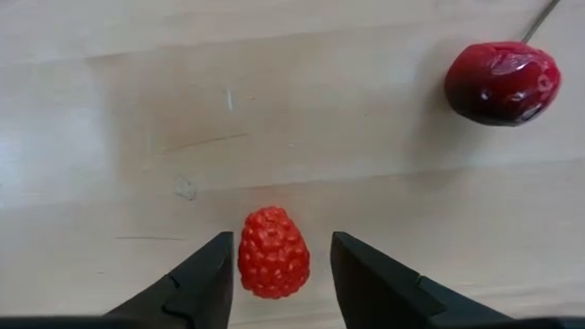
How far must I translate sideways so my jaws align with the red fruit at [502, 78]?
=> Right: 5.1 cm
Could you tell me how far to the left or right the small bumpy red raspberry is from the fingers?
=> Left: 0.6 cm
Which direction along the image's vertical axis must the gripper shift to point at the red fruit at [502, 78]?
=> Up
